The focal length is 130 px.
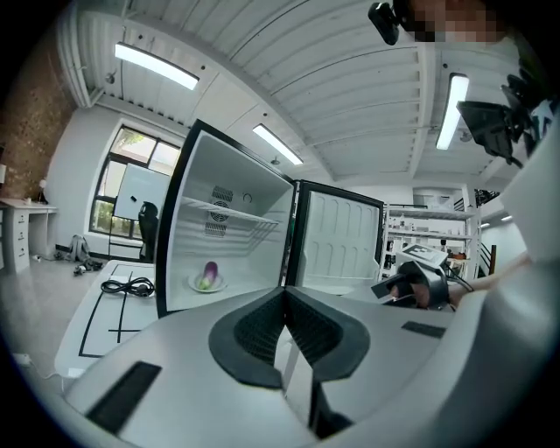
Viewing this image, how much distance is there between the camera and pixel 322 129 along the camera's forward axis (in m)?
2.013

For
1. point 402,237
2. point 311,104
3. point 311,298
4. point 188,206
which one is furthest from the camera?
point 402,237

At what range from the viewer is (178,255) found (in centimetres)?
39.6

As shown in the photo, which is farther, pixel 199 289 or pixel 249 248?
pixel 249 248

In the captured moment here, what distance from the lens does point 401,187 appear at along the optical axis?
2.808m

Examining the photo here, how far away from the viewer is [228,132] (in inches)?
94.03

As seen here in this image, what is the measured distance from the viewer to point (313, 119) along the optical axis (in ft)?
6.023

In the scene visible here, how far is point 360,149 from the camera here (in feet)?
7.323

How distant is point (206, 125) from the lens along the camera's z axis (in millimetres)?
251

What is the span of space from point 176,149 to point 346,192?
389.3 cm

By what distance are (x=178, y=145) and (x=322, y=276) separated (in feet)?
13.196

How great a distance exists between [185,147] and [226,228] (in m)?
0.367

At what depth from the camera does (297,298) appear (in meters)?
0.088

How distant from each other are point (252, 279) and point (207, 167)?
45.5cm

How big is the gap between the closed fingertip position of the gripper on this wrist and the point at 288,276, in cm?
39.2

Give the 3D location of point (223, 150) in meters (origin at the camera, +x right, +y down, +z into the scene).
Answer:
(-0.157, -0.196, 0.316)

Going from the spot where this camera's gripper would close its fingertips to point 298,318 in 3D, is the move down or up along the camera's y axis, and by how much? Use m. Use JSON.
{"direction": "down", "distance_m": 0.019}

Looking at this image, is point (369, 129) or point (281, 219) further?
point (369, 129)

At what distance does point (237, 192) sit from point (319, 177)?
3517mm

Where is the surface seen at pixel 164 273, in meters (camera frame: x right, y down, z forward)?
(-0.242, 0.104, 0.212)

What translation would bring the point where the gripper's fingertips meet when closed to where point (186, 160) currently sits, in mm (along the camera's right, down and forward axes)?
(-211, -188, 123)

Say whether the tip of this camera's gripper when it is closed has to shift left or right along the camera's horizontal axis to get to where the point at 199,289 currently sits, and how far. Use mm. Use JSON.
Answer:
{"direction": "left", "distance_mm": 235}

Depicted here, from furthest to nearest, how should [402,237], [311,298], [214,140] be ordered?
[402,237], [214,140], [311,298]

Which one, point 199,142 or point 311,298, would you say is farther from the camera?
point 199,142

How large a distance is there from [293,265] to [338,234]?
220mm

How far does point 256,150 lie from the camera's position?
2980 millimetres

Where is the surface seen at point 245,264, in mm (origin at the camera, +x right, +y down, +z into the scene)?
(-176, 202, 613)
